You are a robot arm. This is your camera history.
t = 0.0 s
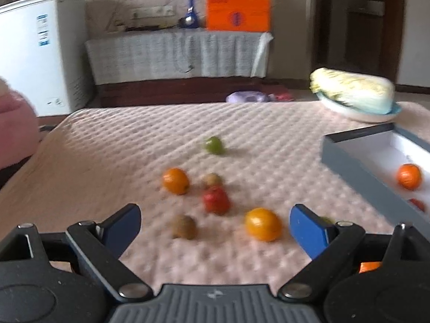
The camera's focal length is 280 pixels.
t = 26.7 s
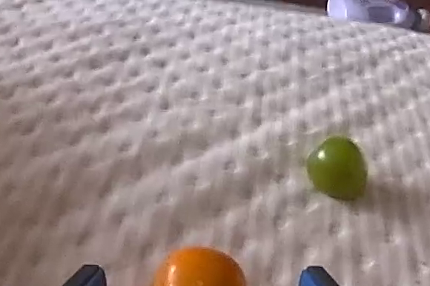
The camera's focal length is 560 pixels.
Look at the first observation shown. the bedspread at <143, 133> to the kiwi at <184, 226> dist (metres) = 0.26
